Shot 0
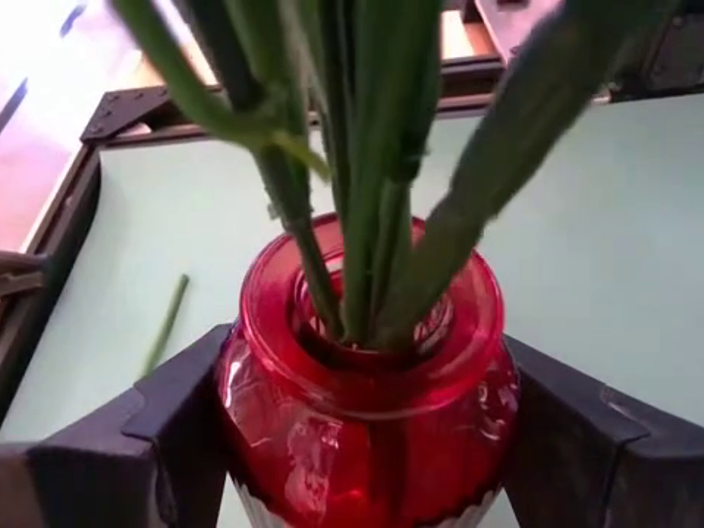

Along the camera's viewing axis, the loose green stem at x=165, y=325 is 23 cm out.
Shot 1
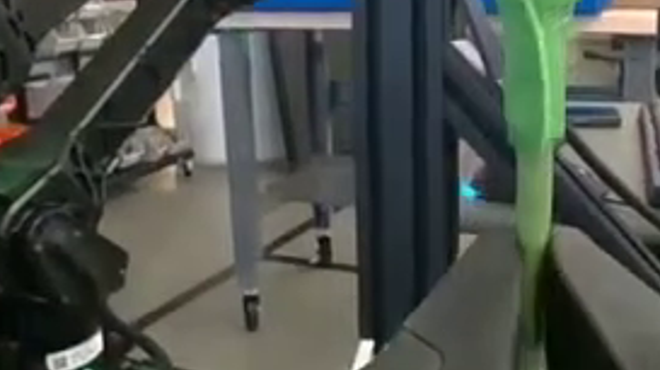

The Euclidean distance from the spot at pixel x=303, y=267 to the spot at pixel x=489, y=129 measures 259 cm.
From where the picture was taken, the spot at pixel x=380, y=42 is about 32 cm away.
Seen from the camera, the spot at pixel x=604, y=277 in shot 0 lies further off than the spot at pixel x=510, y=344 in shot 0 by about 14 cm.
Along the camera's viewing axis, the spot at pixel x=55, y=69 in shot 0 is 226 cm out.
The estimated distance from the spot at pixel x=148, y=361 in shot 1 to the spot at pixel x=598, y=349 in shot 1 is 48 cm.
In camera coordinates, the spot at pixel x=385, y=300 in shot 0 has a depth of 7 cm.
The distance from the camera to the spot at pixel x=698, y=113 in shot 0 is 29 cm.
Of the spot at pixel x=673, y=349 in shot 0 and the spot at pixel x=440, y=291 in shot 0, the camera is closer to the spot at pixel x=440, y=291 in shot 0.
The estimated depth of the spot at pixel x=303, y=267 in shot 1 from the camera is 289 cm.
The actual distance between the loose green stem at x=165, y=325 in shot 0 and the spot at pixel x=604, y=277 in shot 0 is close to 22 cm.
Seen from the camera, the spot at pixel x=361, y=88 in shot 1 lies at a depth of 32 cm.
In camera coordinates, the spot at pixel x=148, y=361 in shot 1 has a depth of 53 cm.
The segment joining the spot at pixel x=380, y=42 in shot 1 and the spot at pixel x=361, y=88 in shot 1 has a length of 2 cm.
